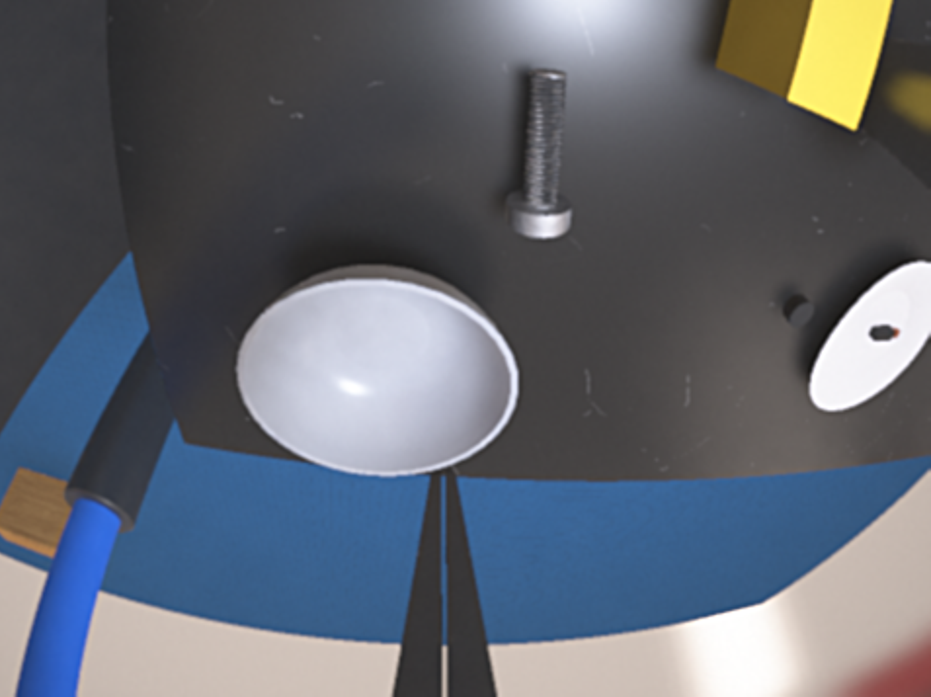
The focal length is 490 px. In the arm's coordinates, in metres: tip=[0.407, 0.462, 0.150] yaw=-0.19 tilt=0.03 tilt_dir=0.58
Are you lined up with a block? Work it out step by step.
Block: pixel (807, 26)
Going straight down, the gripper lands at: (433, 223)
Error right in the picture ≈ 0.141 m
Error up in the picture ≈ 0.121 m
Picture right, in the arm's axes = (cos(yaw), sin(yaw)) = (cos(-0.19), sin(-0.19)) = (0.982, -0.189)
Picture up, in the arm's axes = (-sin(yaw), cos(yaw)) = (0.189, 0.982)
Move = error right * picture right + error up * picture up = 0.141 * (0.982, -0.189) + 0.121 * (0.189, 0.982) = (0.161, 0.092) m
New position = tip + move = (0.407, 0.462) + (0.161, 0.092) = (0.568, 0.554) m
Distance to move = sqrt(0.161^2 + 0.092^2) = 0.185 m
Lined up (within 0.02 m)? 0.185 >= 0.02, so no
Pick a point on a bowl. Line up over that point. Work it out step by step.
Bowl: pixel (377, 371)
Going straight down, the gripper lands at: (433, 223)
Error right in the picture ≈ -0.036 m
Error up in the picture ≈ -0.099 m
Picture right, in the arm's axes = (cos(yaw), sin(yaw)) = (cos(-0.19), sin(-0.19)) = (0.982, -0.189)
Picture up, in the arm's axes = (-sin(yaw), cos(yaw)) = (0.189, 0.982)
Move = error right * picture right + error up * picture up = -0.036 * (0.982, -0.189) + (-0.099) * (0.189, 0.982) = (-0.054, -0.090) m
New position = tip + move = (0.407, 0.462) + (-0.054, -0.090) = (0.353, 0.372) m
Distance to move = sqrt((-0.054)^2 + (-0.090)^2) = 0.105 m
Lined up before moving (within 0.02 m)? 0.105 >= 0.02, so no
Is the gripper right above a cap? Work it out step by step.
Cap: pixel (797, 311)
Going straight down, the gripper lands at: (433, 223)
Error right in the picture ≈ 0.246 m
Error up in the picture ≈ -0.054 m
Picture right, in the arm's axes = (cos(yaw), sin(yaw)) = (cos(-0.19), sin(-0.19)) = (0.982, -0.189)
Picture up, in the arm's axes = (-sin(yaw), cos(yaw)) = (0.189, 0.982)
Move = error right * picture right + error up * picture up = 0.246 * (0.982, -0.189) + (-0.054) * (0.189, 0.982) = (0.231, -0.100) m
New position = tip + move = (0.407, 0.462) + (0.231, -0.100) = (0.638, 0.362) m
Distance to move = sqrt(0.231^2 + (-0.100)^2) = 0.252 m
Lined up (within 0.02 m)? 0.252 >= 0.02, so no
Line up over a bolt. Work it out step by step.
Bolt: pixel (543, 164)
Going straight down, the gripper lands at: (433, 223)
Error right in the picture ≈ 0.048 m
Error up in the picture ≈ 0.039 m
Picture right, in the arm's axes = (cos(yaw), sin(yaw)) = (cos(-0.19), sin(-0.19)) = (0.982, -0.189)
Picture up, in the arm's axes = (-sin(yaw), cos(yaw)) = (0.189, 0.982)
Move = error right * picture right + error up * picture up = 0.048 * (0.982, -0.189) + 0.039 * (0.189, 0.982) = (0.055, 0.029) m
New position = tip + move = (0.407, 0.462) + (0.055, 0.029) = (0.462, 0.491) m
Distance to move = sqrt(0.055^2 + 0.029^2) = 0.062 m
Lined up before moving (within 0.02 m)? 0.062 >= 0.02, so no
